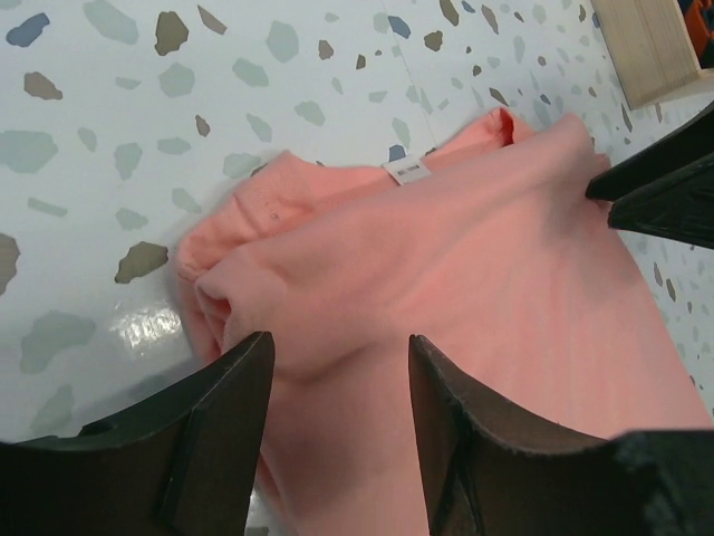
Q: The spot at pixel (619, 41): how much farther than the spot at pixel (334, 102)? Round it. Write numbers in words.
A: Seven inches.
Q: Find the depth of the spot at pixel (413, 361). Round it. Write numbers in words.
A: Five inches.
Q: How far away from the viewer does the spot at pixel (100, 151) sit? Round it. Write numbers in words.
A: Six inches.
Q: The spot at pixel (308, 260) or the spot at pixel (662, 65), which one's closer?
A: The spot at pixel (308, 260).
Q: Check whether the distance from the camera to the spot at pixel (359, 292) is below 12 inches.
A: Yes.
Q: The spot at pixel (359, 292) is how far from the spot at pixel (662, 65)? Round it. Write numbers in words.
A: Fourteen inches.
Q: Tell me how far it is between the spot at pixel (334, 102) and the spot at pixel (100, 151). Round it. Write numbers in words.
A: Four inches.
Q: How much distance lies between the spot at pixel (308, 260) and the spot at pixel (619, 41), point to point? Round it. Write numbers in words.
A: Fifteen inches.
